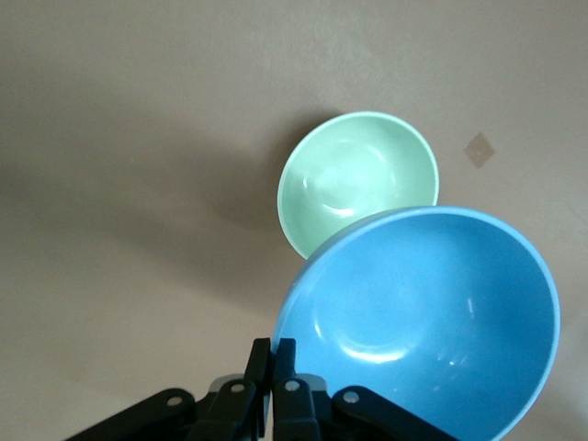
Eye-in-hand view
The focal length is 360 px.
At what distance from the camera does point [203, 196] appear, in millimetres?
319 millimetres
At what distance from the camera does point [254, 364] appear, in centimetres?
13.6 centimetres
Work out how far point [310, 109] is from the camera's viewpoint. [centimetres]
30.9 centimetres
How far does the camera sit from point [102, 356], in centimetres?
35.9 centimetres
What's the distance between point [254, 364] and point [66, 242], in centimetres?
25.9 centimetres
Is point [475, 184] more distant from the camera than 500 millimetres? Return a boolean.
False
